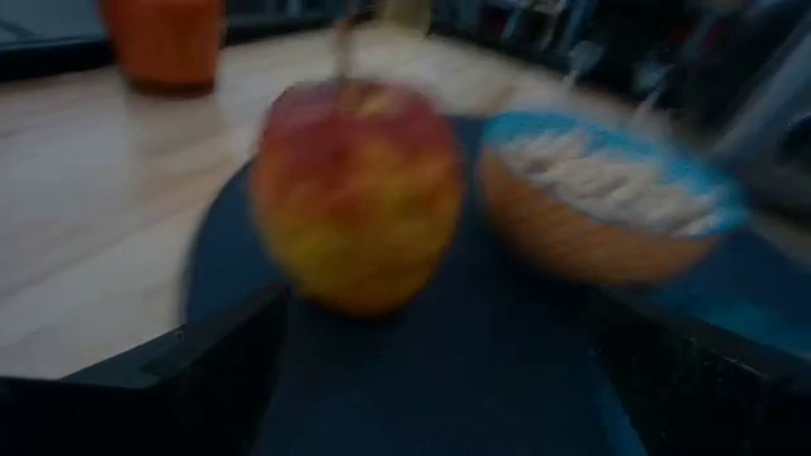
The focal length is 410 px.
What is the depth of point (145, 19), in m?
0.258
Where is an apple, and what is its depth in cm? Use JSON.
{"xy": [359, 181], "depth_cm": 11.9}
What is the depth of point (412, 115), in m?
0.130
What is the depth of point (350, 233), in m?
0.123
